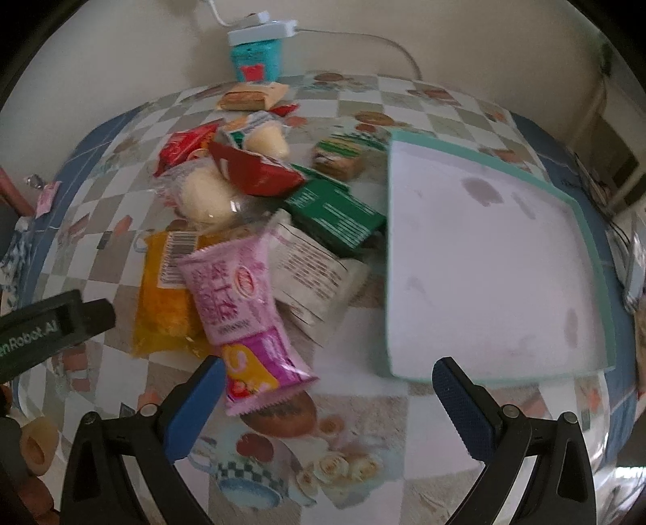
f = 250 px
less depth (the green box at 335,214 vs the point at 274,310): the point at 274,310
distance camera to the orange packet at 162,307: 131 mm
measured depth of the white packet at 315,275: 165 mm
